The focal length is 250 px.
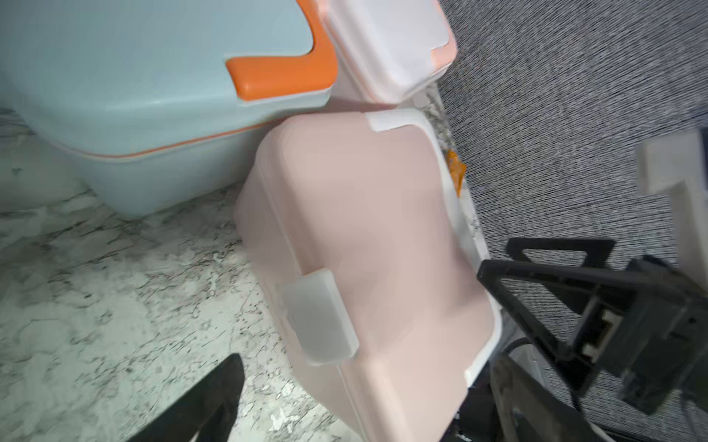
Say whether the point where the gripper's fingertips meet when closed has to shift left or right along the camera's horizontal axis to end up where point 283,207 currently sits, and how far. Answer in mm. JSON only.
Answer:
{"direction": "left", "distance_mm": 44}

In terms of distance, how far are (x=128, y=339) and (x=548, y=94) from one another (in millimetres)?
677

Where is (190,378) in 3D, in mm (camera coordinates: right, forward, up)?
(-142, 205, -119)

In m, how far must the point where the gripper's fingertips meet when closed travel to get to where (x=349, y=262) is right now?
0.05

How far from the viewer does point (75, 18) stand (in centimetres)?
8.9

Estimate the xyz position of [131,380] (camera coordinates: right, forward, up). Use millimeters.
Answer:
(-173, 185, -109)

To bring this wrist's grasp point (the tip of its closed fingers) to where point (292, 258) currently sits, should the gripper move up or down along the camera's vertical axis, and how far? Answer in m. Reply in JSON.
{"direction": "up", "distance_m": 0.032}

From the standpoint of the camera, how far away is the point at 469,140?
0.59 m

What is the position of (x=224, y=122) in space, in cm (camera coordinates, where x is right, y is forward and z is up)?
(-7.2, 12.9, 5.1)

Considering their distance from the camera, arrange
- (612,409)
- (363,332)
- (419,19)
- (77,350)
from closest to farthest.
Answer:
(363,332) < (77,350) < (419,19) < (612,409)

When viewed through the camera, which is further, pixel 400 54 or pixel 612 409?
pixel 612 409

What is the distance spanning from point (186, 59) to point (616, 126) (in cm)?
59.0

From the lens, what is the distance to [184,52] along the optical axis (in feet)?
0.36

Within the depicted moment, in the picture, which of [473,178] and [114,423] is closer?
[114,423]

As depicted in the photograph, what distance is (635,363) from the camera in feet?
0.41

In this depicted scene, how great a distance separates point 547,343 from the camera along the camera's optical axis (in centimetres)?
14.3

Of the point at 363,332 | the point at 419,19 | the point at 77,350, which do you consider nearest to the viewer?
the point at 363,332

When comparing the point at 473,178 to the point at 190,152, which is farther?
the point at 473,178

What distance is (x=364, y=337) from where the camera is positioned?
135 mm

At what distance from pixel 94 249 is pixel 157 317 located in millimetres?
66

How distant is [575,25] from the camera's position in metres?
0.42

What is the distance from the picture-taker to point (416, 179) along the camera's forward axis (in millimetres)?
184

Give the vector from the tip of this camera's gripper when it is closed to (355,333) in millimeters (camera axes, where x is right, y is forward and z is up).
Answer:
(-3, 38, -5)

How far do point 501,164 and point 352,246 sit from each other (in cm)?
53.6

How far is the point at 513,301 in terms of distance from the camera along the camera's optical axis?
16.0 cm

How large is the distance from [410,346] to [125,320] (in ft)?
0.70

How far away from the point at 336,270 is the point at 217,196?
174mm
